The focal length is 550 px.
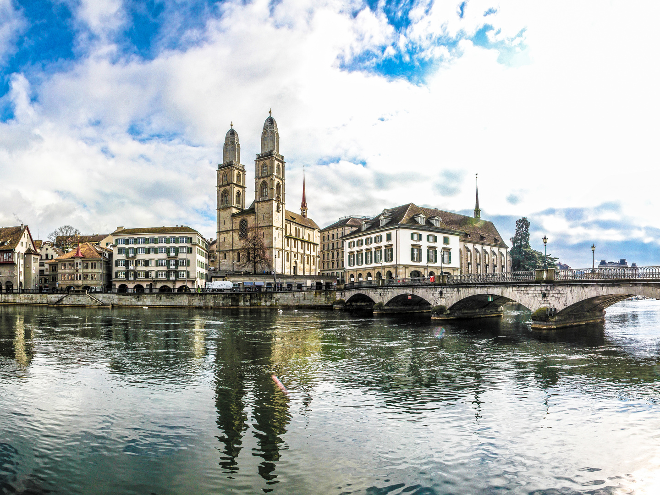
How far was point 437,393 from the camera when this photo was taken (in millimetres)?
18741

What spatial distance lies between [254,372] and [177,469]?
439 inches

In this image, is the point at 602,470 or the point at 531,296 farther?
the point at 531,296

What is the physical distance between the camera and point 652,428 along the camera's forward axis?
48.5 ft

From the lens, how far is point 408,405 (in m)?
16.8

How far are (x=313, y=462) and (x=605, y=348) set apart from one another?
2536 centimetres

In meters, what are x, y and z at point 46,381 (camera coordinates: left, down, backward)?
(10.50, 4.98, -19.49)

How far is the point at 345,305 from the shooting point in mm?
69992

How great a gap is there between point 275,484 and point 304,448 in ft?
6.88

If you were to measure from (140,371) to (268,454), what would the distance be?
11.9m

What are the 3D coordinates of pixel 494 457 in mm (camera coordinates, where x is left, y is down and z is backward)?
(-3524, 4561, -12421)

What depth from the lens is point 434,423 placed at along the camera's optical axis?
48.9ft

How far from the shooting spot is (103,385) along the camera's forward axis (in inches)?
745

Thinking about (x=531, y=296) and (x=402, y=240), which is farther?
(x=402, y=240)

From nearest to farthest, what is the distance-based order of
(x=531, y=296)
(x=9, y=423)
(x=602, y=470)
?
(x=602, y=470) → (x=9, y=423) → (x=531, y=296)

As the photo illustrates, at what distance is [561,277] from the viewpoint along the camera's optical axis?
41840mm

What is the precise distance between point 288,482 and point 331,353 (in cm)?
1821

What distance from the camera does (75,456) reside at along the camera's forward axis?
11.6m

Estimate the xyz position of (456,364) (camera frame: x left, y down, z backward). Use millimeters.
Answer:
(-5526, 5215, -25236)

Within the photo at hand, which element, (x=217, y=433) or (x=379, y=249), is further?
(x=379, y=249)

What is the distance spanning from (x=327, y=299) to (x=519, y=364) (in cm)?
4719

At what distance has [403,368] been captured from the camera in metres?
23.8

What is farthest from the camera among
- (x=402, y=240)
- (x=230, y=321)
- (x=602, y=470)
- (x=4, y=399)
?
(x=402, y=240)
